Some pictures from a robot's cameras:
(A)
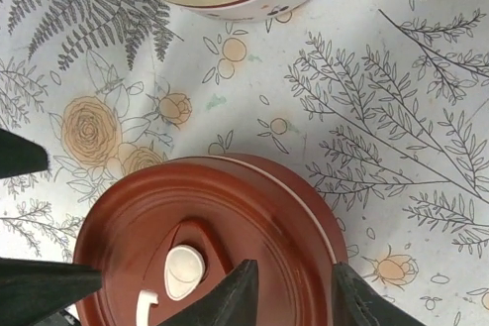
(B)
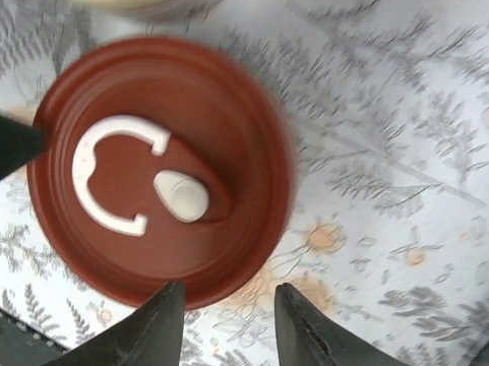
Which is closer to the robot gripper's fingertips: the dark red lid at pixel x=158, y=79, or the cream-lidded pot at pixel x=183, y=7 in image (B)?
dark red lid
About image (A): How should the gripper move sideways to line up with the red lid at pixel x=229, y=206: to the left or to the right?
left
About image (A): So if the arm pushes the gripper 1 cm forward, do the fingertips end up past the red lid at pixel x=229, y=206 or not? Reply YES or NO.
NO.
